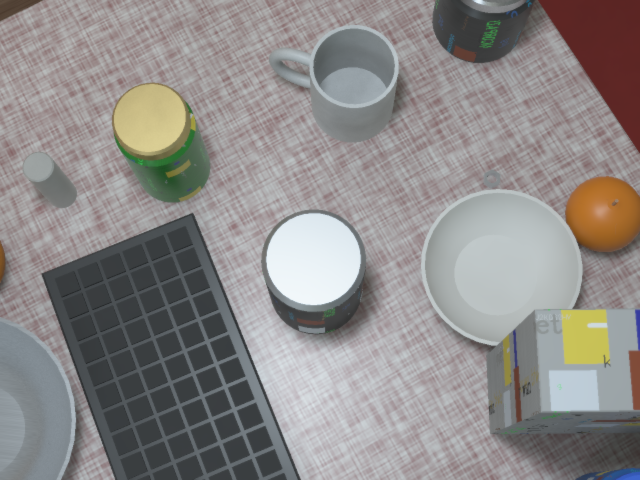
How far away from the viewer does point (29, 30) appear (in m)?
0.892

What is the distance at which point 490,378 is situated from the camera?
797 millimetres

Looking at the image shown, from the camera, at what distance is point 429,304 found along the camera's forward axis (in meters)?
0.830

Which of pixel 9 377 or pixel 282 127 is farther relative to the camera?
pixel 282 127

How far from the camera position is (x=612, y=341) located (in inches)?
24.16

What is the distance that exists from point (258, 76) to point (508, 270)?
0.265 m

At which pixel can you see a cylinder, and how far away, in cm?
(49, 179), 78.6 cm

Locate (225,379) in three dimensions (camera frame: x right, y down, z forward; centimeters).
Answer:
(-7.3, 10.8, 80.0)

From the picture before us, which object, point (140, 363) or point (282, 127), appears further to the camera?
point (282, 127)

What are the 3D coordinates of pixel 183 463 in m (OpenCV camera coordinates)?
(-0.103, 0.169, 0.785)

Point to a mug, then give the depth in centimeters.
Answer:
(347,79), 87.3 centimeters

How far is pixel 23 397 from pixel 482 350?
362 mm

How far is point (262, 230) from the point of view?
2.776ft

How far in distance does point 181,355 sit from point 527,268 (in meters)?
0.283

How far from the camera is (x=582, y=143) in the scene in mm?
861

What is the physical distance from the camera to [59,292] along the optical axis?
822mm

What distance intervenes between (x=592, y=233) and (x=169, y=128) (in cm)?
33.0

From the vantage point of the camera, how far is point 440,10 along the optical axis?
836 millimetres
